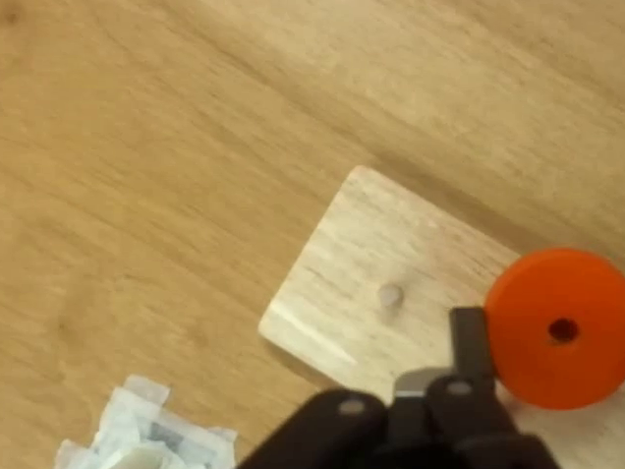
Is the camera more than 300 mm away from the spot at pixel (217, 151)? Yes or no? no
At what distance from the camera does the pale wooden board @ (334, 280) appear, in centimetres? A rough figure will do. Looks like 19 cm.
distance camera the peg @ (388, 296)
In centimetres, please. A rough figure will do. The camera is 19 cm from the peg @ (388, 296).
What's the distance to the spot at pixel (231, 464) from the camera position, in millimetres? 203 mm.
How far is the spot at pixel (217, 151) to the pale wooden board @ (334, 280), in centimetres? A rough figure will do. Roughly 5 cm.
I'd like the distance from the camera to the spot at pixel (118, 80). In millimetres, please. 226 mm or so.
